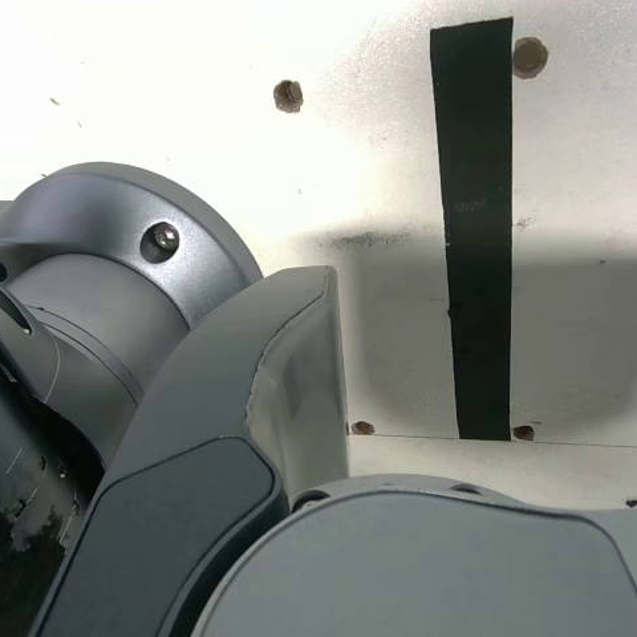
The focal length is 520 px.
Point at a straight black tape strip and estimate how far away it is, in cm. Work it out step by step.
Pixel: (477, 226)
Opposite edges: (445, 229), (511, 229)
Size in pixels = 511 − 445 = 66 px
Actual size ≈ 2.0 cm
Distance = focal length × actual size ÷ size in pixels = 520 × 2.0 ÷ 66 = 15.8 cm
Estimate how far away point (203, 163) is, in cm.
16.5
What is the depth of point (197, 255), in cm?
17.0
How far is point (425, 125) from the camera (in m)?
0.144
